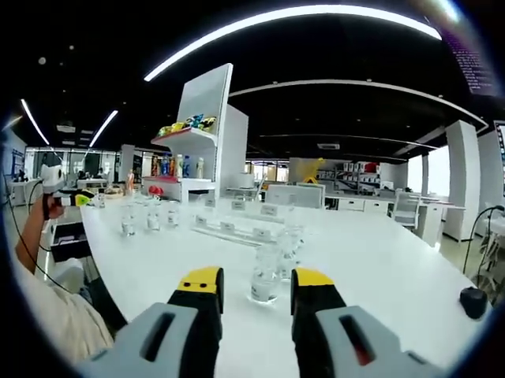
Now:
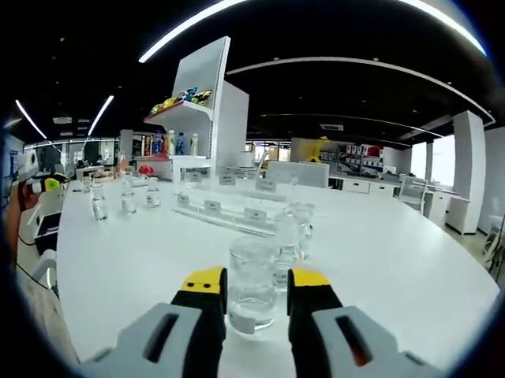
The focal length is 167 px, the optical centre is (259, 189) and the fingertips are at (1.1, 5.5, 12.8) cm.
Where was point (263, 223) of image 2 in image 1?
[267, 239]
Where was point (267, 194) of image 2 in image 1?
[269, 217]
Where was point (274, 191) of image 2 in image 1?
[275, 215]
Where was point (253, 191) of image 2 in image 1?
[258, 215]
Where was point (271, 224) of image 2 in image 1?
[275, 241]
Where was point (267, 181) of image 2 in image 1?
[269, 207]
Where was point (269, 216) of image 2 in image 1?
[272, 234]
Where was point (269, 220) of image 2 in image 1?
[273, 238]
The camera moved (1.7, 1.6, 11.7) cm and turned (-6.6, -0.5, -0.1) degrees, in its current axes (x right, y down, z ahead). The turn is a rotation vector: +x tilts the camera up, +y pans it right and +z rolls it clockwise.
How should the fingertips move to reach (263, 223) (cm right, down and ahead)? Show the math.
In image 1: (267, 239)
Lens distortion: small
With the camera's turn undone = (267, 239) rotated by (6.6, 0.5, 0.1) degrees = (268, 219)
Shift in x = 268 - 263 = 5 px, too small to triangulate
Depth by eye ≈ 34.0 cm
Right of the camera = (x - centre x) · depth / focal length = (263 - 259) · 34.0 / 167 = 0.8 cm
Down from the camera = (y - centre y) · depth / focal length = (223 - 189) · 34.0 / 167 = 6.9 cm
Offset = (right, down, depth) - fingertips = (0.8, 6.9, 34.0) - (1.1, 5.5, 12.8) = (-0.3, 1.4, 21.2) cm
Would closing now pinch that exact spot? no
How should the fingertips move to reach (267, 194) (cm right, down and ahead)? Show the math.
In image 1: (269, 217)
Lens distortion: small
With the camera's turn undone = (269, 217) rotated by (6.6, 0.5, 0.1) degrees = (270, 198)
Shift in y = 198 - 194 = 4 px, too small to triangulate
Depth by eye ≈ 37.4 cm
Right of the camera ≈ 1.9 cm
Down from the camera ≈ 1.0 cm
Offset = (right, down, depth) - fingertips = (1.9, 1.0, 37.4) - (1.1, 5.5, 12.8) = (0.8, -4.5, 24.6) cm
Would closing now pinch that exact spot? no
